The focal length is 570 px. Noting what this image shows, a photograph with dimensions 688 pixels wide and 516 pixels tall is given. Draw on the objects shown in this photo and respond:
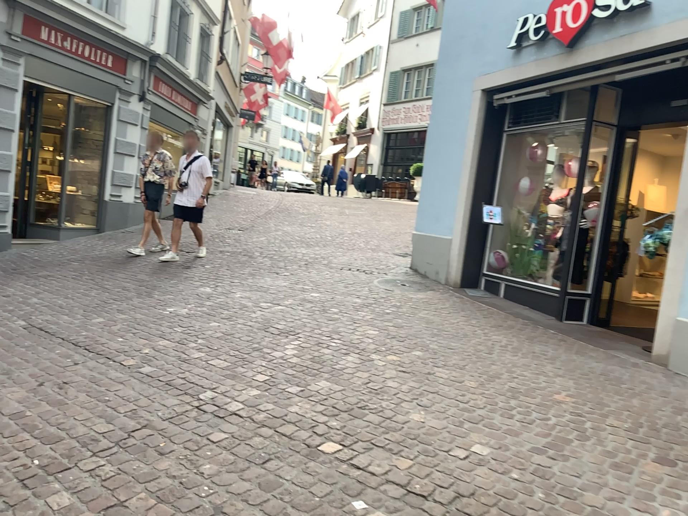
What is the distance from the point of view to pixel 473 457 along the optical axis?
2.70 m

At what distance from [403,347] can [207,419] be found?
1.90 meters

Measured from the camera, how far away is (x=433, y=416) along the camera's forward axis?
3158mm

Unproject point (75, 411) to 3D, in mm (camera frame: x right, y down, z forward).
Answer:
(-1398, 812, 3049)

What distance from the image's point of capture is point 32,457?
2564 millimetres

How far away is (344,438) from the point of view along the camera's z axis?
2842mm

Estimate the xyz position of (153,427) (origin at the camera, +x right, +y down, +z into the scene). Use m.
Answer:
(-0.93, 0.85, 2.89)

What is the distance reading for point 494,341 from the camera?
15.8 feet

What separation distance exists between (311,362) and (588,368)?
6.70 feet

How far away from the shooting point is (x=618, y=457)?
279cm

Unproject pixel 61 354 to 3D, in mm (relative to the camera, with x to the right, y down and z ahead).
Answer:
(-1905, 664, 3951)

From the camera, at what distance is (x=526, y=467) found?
262cm

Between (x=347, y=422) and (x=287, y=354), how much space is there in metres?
1.18

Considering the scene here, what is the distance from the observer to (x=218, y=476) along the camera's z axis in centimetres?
245

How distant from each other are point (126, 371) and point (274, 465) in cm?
157

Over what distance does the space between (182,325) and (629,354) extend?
3.71m

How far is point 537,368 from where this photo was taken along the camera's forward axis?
414cm
